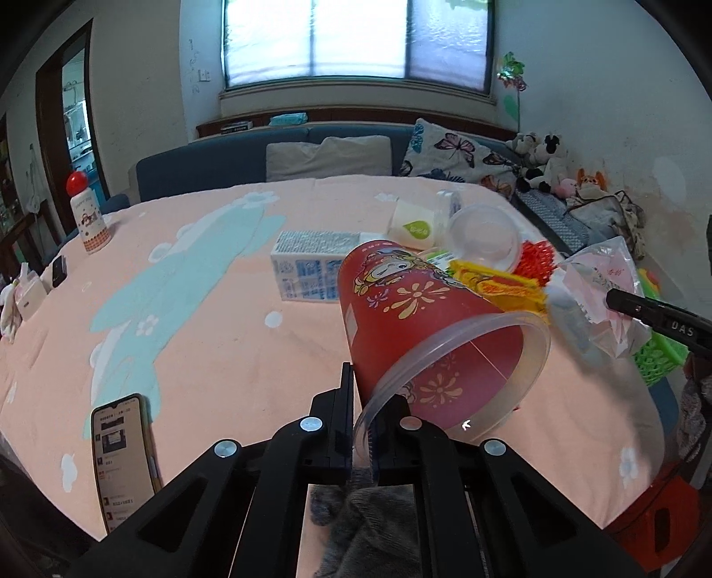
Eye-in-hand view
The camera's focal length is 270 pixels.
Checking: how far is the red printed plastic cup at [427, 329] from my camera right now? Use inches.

3.5 inches

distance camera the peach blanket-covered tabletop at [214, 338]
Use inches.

9.8 inches

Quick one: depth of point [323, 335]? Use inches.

10.1 inches

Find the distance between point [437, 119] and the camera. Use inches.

51.1 inches

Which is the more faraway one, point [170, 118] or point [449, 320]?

point [170, 118]

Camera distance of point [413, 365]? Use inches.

3.2 inches

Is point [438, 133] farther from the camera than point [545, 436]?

yes

